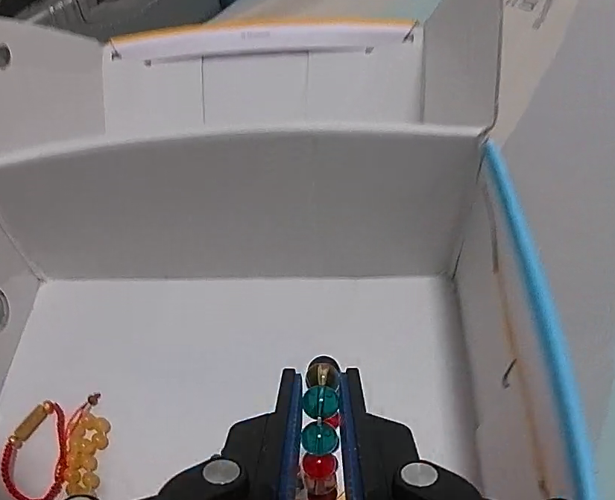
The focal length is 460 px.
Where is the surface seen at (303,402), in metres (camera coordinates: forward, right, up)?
(0.110, -0.001, -0.038)

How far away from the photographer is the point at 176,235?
0.30 metres

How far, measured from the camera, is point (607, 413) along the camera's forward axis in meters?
0.23

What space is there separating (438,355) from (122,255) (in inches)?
8.93

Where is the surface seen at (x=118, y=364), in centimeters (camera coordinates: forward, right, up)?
(28.5, -12.9, -7.6)

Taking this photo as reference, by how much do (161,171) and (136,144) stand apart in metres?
0.02

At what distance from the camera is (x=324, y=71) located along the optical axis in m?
0.44

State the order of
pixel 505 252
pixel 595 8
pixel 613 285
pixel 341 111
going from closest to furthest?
1. pixel 505 252
2. pixel 613 285
3. pixel 341 111
4. pixel 595 8

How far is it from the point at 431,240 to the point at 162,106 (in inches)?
12.83

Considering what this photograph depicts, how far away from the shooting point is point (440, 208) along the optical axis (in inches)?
10.41

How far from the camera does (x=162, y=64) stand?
44.5cm

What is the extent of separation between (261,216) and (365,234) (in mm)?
66

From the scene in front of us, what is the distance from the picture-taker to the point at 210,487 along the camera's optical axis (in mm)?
70

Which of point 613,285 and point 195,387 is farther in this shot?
point 613,285

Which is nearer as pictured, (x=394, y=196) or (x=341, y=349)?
(x=394, y=196)

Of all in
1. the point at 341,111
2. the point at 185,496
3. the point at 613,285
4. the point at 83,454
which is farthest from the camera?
the point at 341,111

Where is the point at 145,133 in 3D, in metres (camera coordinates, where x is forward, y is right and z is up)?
(0.245, -0.092, 0.067)

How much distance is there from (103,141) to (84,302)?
0.14 metres

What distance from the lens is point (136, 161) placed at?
0.25 metres

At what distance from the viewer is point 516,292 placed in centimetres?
17.9

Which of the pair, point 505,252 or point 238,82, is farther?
point 238,82

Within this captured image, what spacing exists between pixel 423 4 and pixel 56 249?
0.69m

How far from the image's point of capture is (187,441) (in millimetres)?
248
